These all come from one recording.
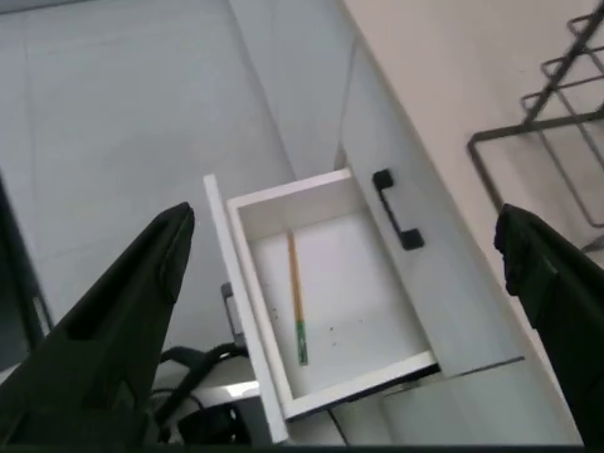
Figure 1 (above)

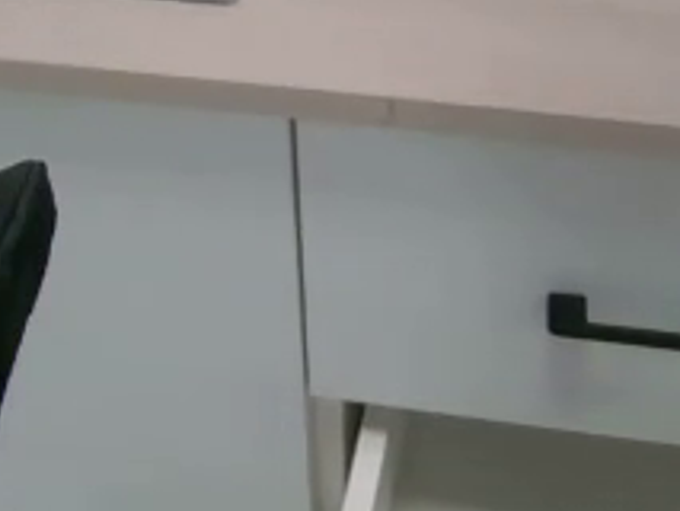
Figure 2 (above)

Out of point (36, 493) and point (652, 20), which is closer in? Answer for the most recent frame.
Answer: point (652, 20)
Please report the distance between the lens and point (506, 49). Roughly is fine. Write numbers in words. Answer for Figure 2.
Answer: fifty centimetres
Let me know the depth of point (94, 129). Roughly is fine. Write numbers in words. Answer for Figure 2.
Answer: fifty-three centimetres
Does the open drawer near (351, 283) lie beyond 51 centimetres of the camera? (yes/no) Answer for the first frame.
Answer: yes
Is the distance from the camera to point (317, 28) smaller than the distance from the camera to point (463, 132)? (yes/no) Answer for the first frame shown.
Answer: no
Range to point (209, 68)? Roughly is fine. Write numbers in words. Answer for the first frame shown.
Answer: one hundred thirty-eight centimetres
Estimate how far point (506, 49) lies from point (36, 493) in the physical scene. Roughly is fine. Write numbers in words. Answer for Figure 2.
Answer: forty-eight centimetres
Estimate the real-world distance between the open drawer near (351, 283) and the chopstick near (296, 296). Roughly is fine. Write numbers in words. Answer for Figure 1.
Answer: ten centimetres
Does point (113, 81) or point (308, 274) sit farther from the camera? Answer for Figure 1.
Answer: point (113, 81)
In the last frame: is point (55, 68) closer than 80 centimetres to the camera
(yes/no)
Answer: yes
